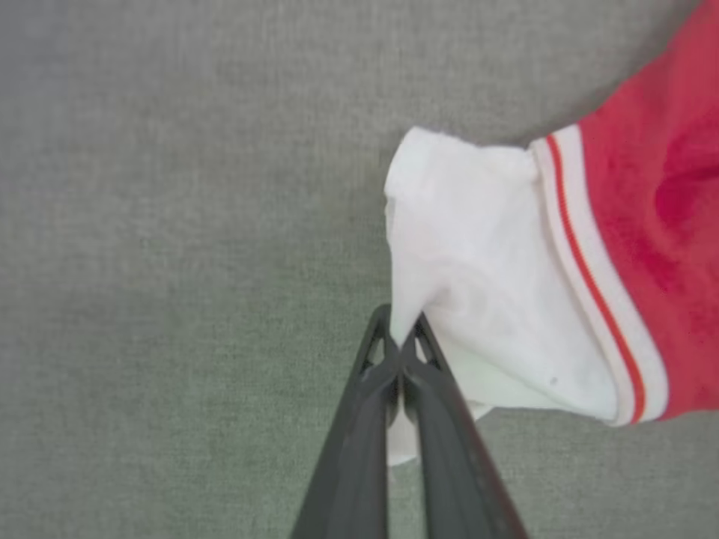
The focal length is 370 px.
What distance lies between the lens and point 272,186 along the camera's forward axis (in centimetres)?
15.9

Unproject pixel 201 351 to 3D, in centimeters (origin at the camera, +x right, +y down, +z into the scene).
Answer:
(-6.4, 3.3, 15.8)

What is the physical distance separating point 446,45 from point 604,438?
7.18 inches

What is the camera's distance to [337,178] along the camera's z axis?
6.14 inches

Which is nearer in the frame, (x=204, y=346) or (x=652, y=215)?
(x=652, y=215)

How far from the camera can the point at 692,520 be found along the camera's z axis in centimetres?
14.2

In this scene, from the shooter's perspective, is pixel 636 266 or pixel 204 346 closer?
pixel 636 266

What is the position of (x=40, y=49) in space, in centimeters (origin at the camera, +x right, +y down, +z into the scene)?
(-15.3, -10.5, 18.1)

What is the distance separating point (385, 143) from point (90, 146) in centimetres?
13.1

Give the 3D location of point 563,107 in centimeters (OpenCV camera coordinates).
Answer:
(8.8, -7.1, 14.8)

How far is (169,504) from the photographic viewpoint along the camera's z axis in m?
0.16

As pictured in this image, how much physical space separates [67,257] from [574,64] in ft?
0.78

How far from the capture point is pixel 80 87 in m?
0.18

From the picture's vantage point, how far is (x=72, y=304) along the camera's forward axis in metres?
0.17

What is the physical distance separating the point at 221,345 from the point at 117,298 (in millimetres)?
49

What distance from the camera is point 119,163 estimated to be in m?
0.17

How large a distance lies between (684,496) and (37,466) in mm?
277

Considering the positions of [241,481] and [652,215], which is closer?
[652,215]

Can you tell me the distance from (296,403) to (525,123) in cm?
15.1

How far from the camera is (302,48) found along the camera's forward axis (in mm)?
164

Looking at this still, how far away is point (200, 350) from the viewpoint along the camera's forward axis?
0.16 m
